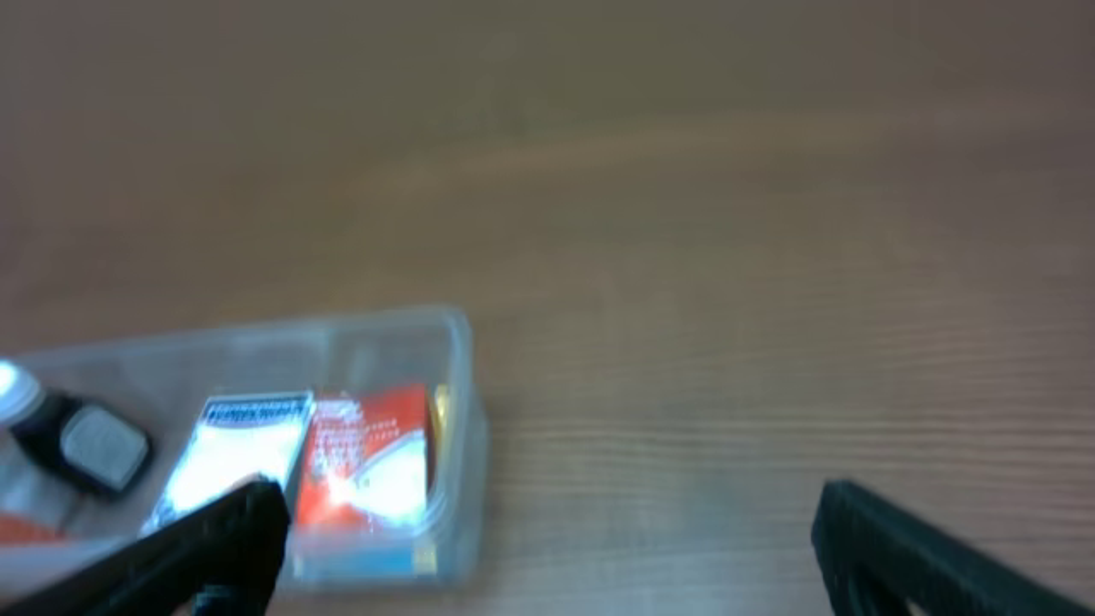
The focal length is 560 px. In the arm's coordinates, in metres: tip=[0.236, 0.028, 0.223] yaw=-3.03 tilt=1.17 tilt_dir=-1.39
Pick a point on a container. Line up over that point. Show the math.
Container: pixel (457, 426)
Where the gripper would land: below the picture
Offset right in the picture ≈ -0.068 m
Offset up in the picture ≈ 0.105 m
Picture right, in the arm's axes = (cos(yaw), sin(yaw)) = (cos(-3.03), sin(-3.03)) = (-0.994, -0.111)
Picture up, in the arm's axes = (-sin(yaw), cos(yaw)) = (0.111, -0.994)
Move = offset right × picture right + offset up × picture up = -0.068 × (-0.994, -0.111) + 0.105 × (0.111, -0.994) = (0.079, -0.097) m
New position = tip + move = (0.236, 0.028) + (0.079, -0.097) = (0.315, -0.069) m
Length of the move = √(0.079² + (-0.097)²) = 0.125 m
Lined up before moving (within 0.02 m)? 0.125 ≥ 0.02, so no
